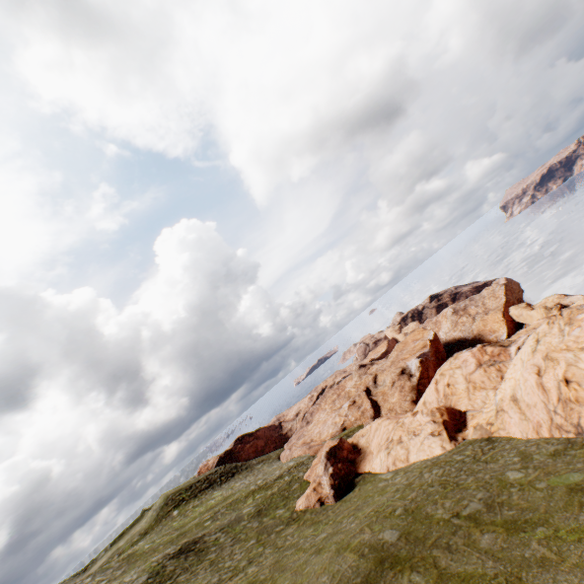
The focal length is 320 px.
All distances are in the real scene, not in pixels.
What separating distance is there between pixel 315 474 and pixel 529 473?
24137 millimetres

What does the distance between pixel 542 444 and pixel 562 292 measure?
203 feet

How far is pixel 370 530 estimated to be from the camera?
16281mm

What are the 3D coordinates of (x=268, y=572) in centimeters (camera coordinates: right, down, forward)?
(-134, 1663, 1844)

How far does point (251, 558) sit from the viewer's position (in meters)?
22.2

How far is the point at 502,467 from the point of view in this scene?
17.3 meters

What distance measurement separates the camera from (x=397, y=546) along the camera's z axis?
560 inches

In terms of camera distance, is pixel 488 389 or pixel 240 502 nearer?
pixel 488 389

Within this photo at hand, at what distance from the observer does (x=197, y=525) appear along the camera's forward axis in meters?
36.9

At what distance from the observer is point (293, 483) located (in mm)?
36070

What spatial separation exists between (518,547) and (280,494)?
27.8 metres

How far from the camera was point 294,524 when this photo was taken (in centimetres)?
2555

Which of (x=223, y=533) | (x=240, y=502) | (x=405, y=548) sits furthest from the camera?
(x=240, y=502)

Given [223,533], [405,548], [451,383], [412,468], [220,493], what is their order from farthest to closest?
[220,493], [451,383], [223,533], [412,468], [405,548]

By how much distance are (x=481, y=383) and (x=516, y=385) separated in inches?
378

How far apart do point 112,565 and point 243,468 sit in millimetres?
27537

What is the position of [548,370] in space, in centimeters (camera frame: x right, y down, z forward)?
(1572, 485, 1915)

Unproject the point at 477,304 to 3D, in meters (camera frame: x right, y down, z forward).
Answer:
(43.80, 3.12, 73.96)

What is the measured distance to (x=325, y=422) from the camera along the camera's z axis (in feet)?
192

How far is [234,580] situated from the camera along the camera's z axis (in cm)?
1962

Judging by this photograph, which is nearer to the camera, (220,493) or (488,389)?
(488,389)

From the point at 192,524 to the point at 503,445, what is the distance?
36.7 metres

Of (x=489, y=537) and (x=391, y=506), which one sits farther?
(x=391, y=506)
